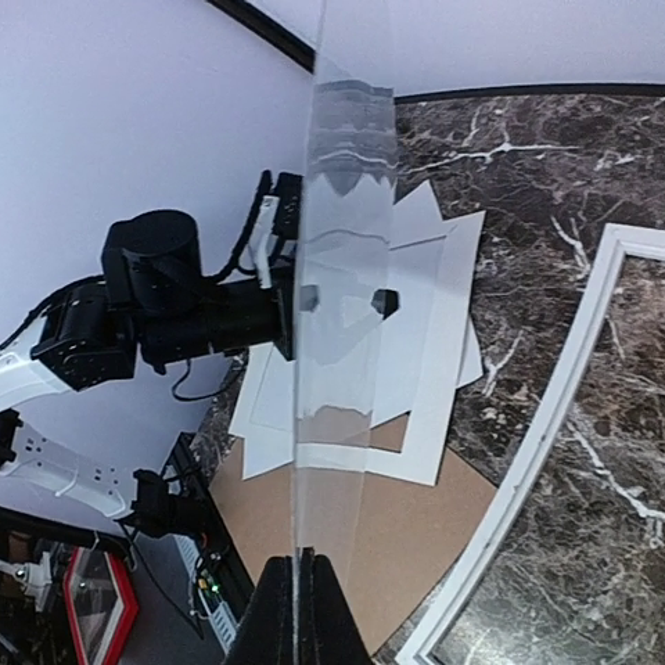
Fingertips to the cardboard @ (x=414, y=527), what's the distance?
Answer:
About 14.5 inches
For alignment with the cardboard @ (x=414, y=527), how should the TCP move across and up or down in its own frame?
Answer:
4.4 inches right, 10.2 inches down
